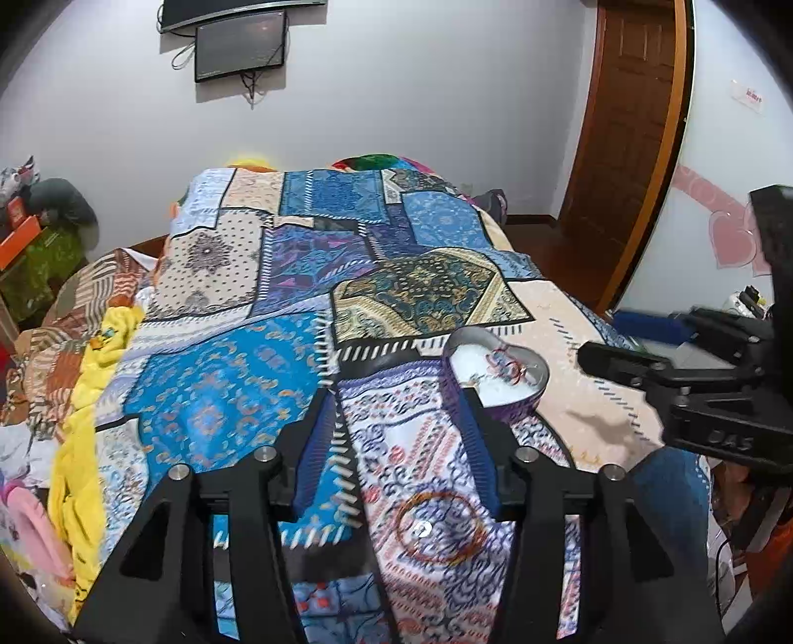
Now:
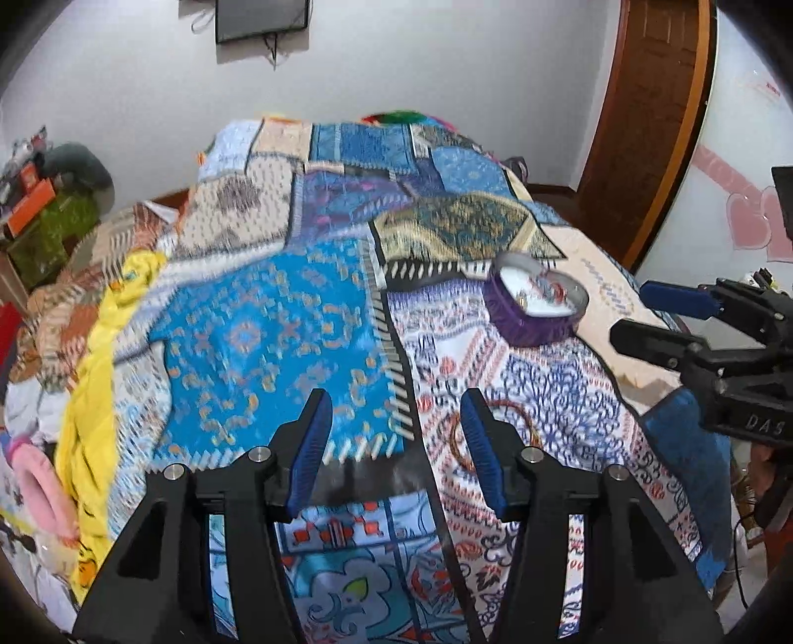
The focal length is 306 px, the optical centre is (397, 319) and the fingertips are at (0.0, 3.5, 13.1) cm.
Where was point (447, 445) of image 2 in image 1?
[393, 533]
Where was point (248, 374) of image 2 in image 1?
[212, 458]
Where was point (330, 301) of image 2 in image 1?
[286, 386]
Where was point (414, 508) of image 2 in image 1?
[360, 588]
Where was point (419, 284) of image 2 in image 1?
[372, 366]
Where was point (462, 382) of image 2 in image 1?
[410, 471]
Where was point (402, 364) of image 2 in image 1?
[349, 458]
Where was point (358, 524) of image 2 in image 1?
[312, 599]
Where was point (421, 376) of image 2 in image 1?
[368, 468]
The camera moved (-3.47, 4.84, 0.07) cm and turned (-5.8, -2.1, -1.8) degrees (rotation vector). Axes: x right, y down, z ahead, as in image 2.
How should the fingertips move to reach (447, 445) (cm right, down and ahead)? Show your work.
In image 1: (393, 533)
Lens distortion: too large to triangulate
Depth by eye ~ 19.3 cm
Right of the camera ~ 3.4 cm
Down from the camera ~ 8.6 cm
From the fingertips = (right, down, depth) - fingertips = (3.4, 8.6, 19.3) - (0.0, 3.5, 13.1) = (3.4, 5.1, 6.2) cm
Between the fingers? no
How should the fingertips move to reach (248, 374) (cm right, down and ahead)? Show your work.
In image 1: (212, 458)
Lens distortion: too large to triangulate
Depth by eye ~ 22.5 cm
Right of the camera ~ -12.1 cm
Down from the camera ~ 4.5 cm
From the fingertips = (right, down, depth) - fingertips = (-12.1, 4.5, 22.5) - (0.0, 3.5, 13.1) = (-12.1, 1.0, 9.4) cm
Between the fingers? no
